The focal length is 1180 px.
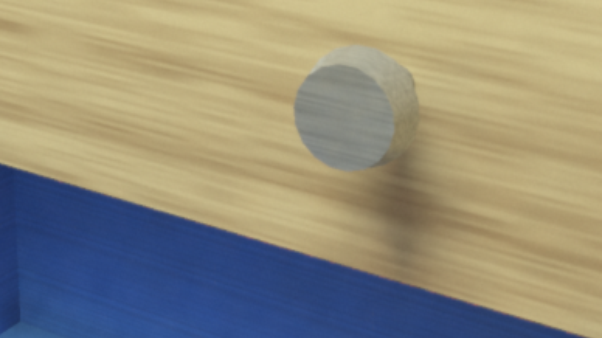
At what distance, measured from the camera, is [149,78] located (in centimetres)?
31.2

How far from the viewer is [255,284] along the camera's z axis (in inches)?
16.10

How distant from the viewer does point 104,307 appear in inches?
17.60

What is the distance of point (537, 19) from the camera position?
0.848 feet

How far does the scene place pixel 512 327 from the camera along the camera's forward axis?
367 mm
